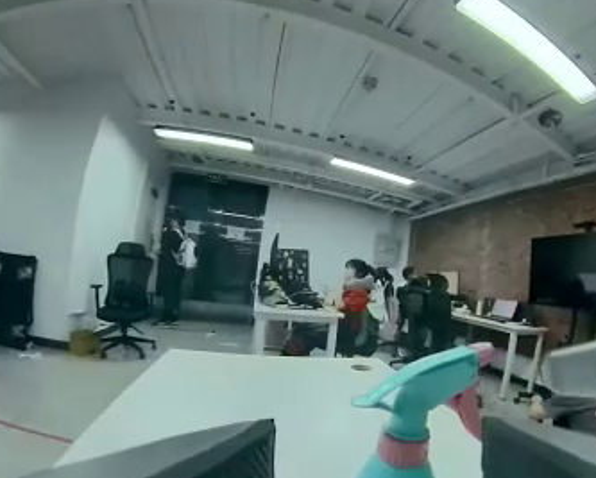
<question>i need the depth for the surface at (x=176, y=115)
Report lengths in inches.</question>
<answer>Depth: 152.6 in.</answer>
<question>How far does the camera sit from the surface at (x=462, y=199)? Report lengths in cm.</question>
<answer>Looks like 412.2 cm.</answer>
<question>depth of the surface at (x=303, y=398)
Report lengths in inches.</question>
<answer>It's 19.8 in away.</answer>
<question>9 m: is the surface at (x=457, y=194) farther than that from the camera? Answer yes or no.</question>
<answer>no</answer>
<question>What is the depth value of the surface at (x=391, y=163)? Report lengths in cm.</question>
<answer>Close to 418.1 cm.</answer>
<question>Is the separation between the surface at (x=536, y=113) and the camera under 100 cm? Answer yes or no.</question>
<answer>no</answer>
